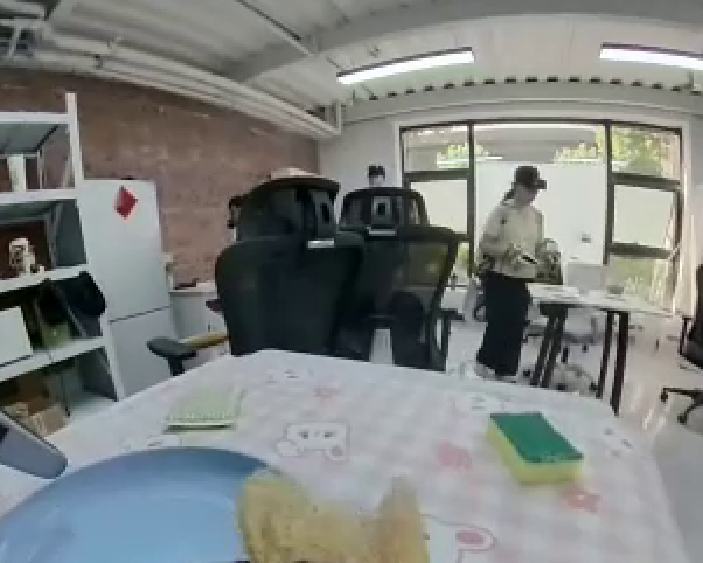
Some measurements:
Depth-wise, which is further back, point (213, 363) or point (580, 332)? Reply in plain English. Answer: For point (213, 363) versus point (580, 332), the deeper object is point (580, 332).
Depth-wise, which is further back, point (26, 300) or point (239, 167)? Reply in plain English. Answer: For point (26, 300) versus point (239, 167), the deeper object is point (239, 167).
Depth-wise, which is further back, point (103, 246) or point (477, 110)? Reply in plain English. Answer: For point (103, 246) versus point (477, 110), the deeper object is point (477, 110).
